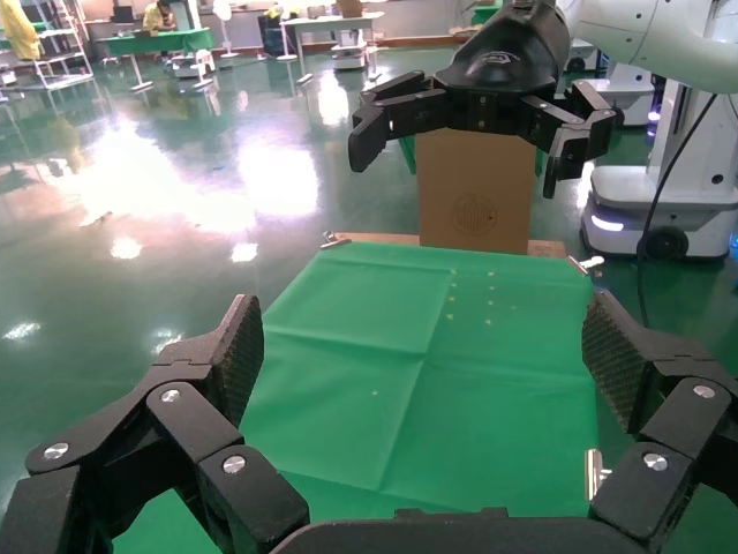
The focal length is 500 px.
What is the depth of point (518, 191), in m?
1.633
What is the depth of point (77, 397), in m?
1.794
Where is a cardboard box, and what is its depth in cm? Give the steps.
Position in the image: (475, 167)
Opposite edges: (418, 185), (531, 195)
Size in pixels = sqrt((531 - 418)^2 + (195 - 185)^2) = 113 px
Actual size: about 37.4 cm
Depth = focal length * actual size / size in pixels = 500 * 37.4 / 113 = 165.5 cm
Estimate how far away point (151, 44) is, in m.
5.374
